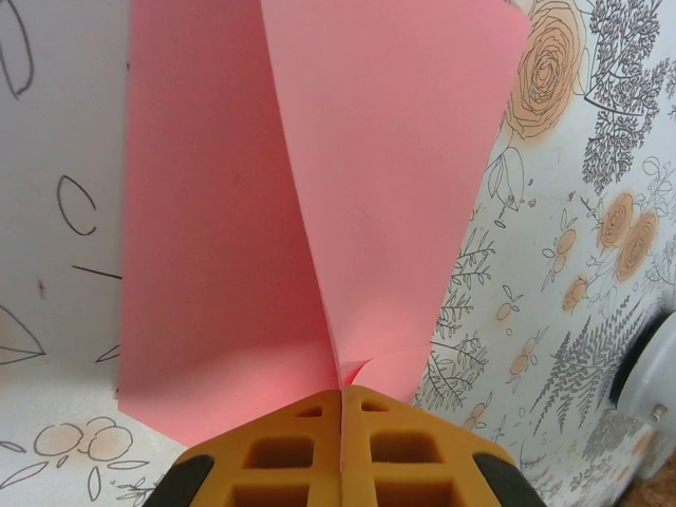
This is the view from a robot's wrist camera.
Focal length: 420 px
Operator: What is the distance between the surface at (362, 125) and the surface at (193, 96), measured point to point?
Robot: 4 cm
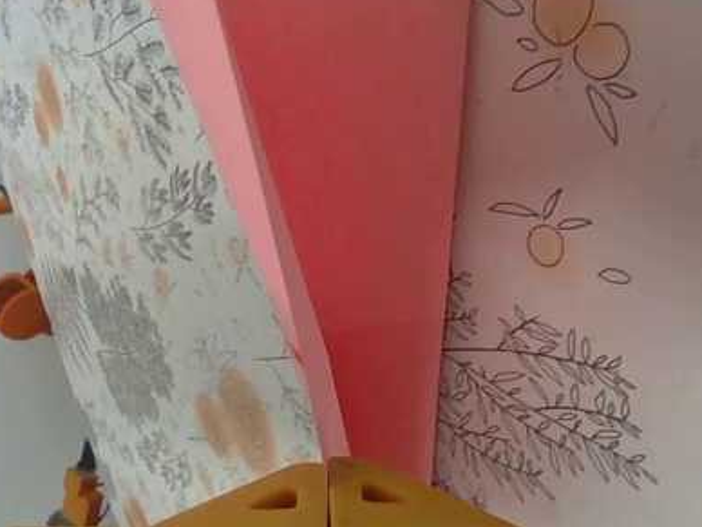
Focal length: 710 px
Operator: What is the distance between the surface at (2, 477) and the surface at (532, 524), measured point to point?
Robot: 58 cm
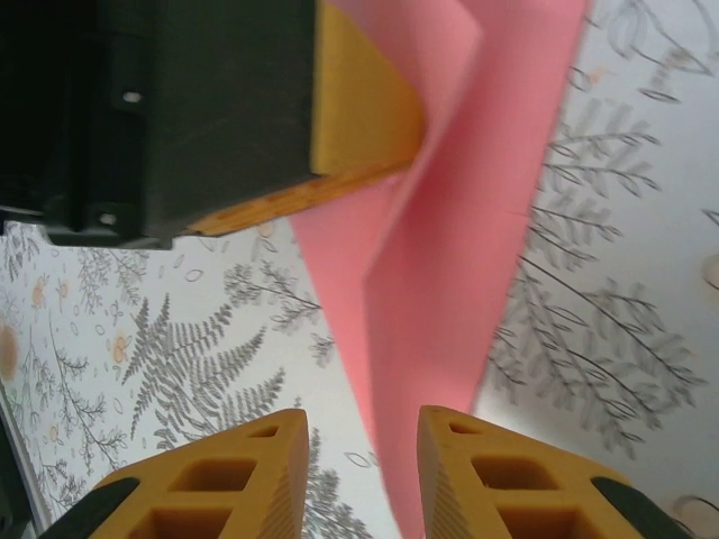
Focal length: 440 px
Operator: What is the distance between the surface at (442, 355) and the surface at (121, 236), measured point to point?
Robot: 9 cm
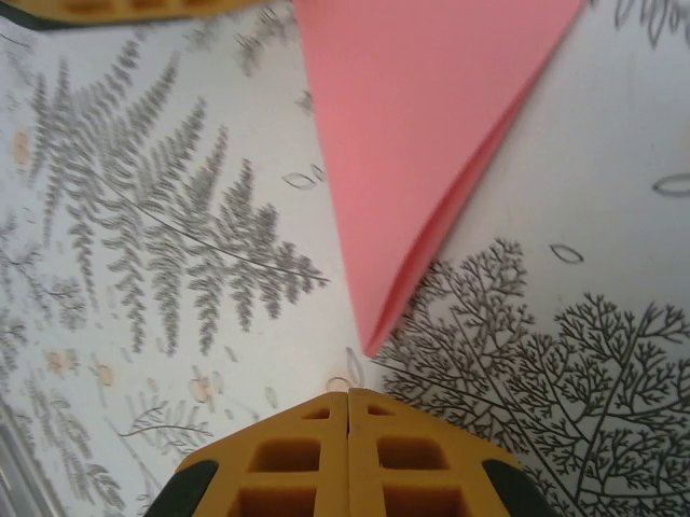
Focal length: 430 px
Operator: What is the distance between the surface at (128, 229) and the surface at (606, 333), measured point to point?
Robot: 14 cm
